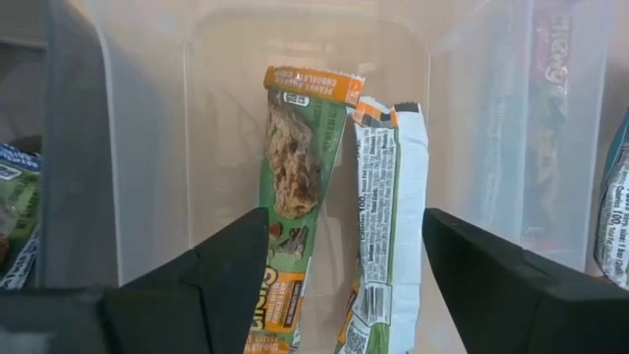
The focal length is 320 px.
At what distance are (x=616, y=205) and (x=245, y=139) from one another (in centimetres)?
18.6

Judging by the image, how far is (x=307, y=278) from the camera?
0.14 metres

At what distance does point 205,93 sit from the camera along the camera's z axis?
14.9cm

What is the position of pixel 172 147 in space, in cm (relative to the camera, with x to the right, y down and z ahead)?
(-6.6, -1.3, 14.9)

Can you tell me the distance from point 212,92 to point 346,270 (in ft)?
0.36

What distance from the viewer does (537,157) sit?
172 mm

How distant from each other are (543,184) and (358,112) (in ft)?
0.38

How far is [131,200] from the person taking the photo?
14.8cm

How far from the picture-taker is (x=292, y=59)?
153 millimetres

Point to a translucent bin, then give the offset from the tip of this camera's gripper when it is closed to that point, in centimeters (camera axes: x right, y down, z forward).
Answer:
(148, 118), offset (-8.6, -4.5, 3.7)

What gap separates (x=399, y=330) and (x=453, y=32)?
148 mm

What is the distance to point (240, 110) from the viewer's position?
15.2 centimetres

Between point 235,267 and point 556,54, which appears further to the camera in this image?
point 556,54

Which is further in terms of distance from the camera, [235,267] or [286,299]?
[286,299]

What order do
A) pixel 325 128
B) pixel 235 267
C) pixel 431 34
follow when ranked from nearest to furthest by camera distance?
pixel 235 267 < pixel 325 128 < pixel 431 34

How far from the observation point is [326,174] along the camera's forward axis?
0.459 feet

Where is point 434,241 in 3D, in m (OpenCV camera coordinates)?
(0.037, 0.020, 0.098)

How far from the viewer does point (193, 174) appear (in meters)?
0.15
